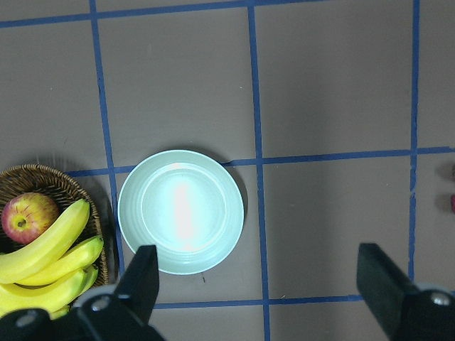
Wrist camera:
Q1. How far away is the plate at (180, 205) from the hand's fingertips in cm? Roughly is fine. Number only.
A1. 38

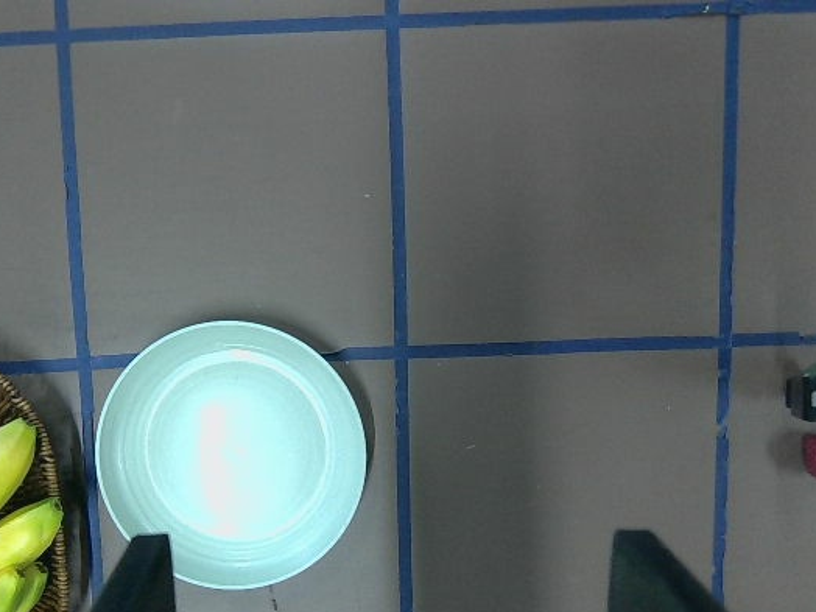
Q2. How far away is the plate at (234, 444) from the hand's fingertips in cm? Roughly is fine. Number only.
A2. 40

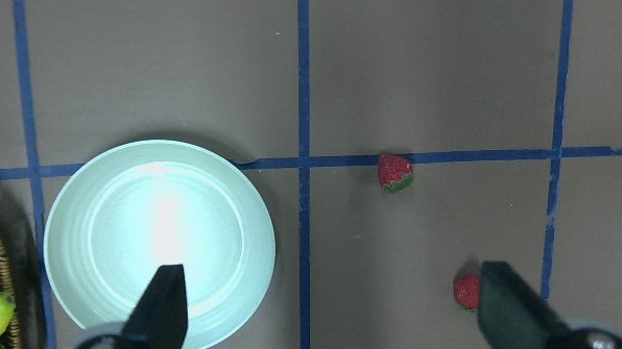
Q3. How far away is the plate at (152, 203) from the hand's fingertips in cm? Roughly is fine. Number only.
A3. 31

